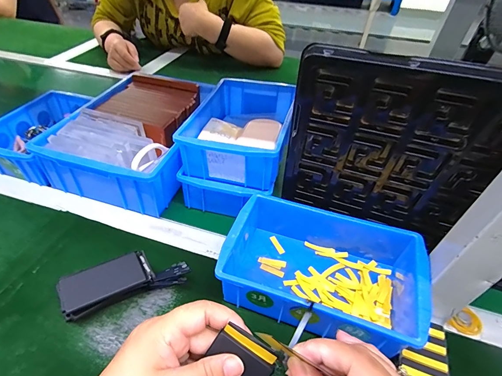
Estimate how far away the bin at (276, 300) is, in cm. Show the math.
Edges: (222, 244), (432, 308)
Real size ~ 24.8 cm
Size in the image = sqrt((432 - 222)**2 + (308 - 244)**2) = 220 px
Focal length ~ 300 px
Distance = focal length * real size / size in the image = 300 * 24.8 / 220 = 33.8 cm
